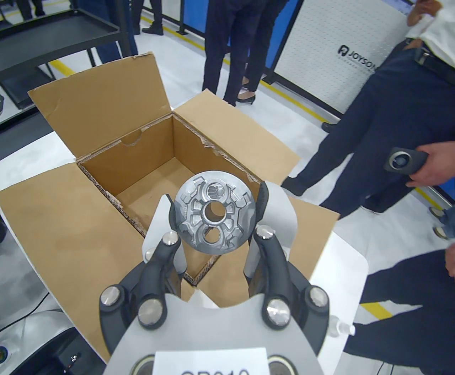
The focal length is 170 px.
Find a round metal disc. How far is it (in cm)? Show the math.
Pixel: (194, 212)
Edge pixels: (213, 171), (217, 255)
Size in pixels = sqrt((217 - 213)^2 + (255 - 171)^2) = 84 px
True size: about 5.8 cm
Distance = focal length * true size / size in pixels = 170 * 5.8 / 84 = 11.7 cm
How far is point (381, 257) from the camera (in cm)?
117.3
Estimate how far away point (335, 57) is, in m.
1.59
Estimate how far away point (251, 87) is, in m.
1.69
